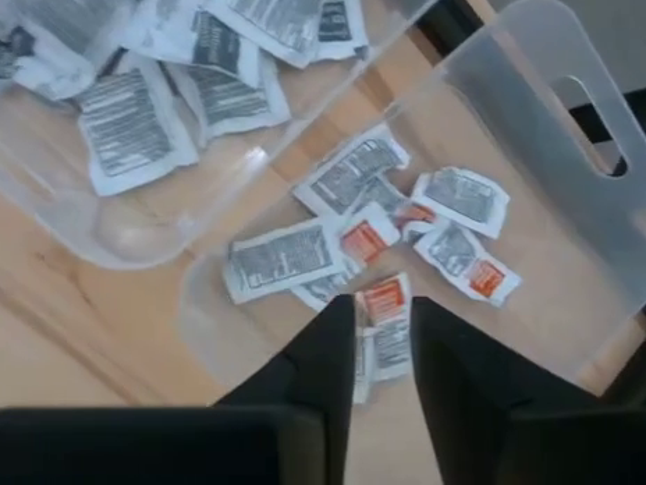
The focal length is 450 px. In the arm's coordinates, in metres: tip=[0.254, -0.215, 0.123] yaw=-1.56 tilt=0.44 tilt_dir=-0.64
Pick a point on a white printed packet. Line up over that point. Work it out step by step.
White printed packet: pixel (465, 197)
Where the gripper would land: (293, 268)
Gap right in the image ≈ 0.095 m
Gap up in the image ≈ 0.038 m
Image right, in the arm's axes = (cos(yaw), sin(yaw)) = (cos(-1.56), sin(-1.56)) = (0.011, -1.000)
Image up, in the arm's axes = (-sin(yaw), cos(yaw)) = (1.000, 0.011)
Move = gap right · image right + gap up · image up = 0.095 · (0.011, -1.000) + 0.038 · (1.000, 0.011) = (0.039, -0.095) m
New position = tip + move = (0.254, -0.215) + (0.039, -0.095) = (0.293, -0.310) m
Distance to move = √(0.039² + (-0.095)²) = 0.103 m
Lined up before moving (within 0.02 m)? 0.103 ≥ 0.02, so no
